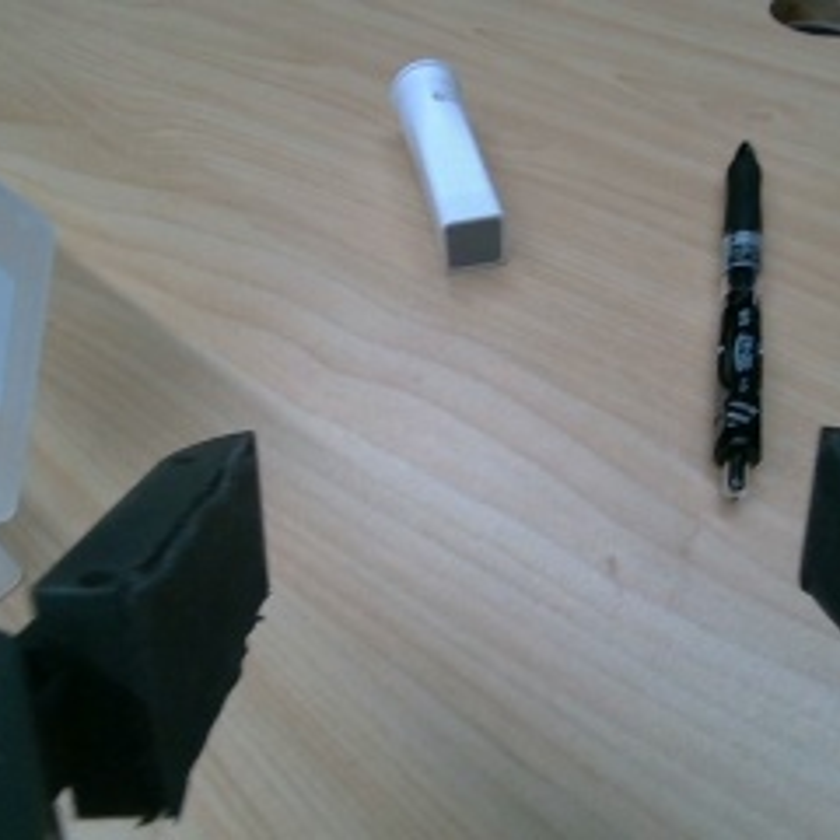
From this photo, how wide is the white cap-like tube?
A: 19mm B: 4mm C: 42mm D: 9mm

A

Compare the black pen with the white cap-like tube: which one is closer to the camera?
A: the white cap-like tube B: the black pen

B

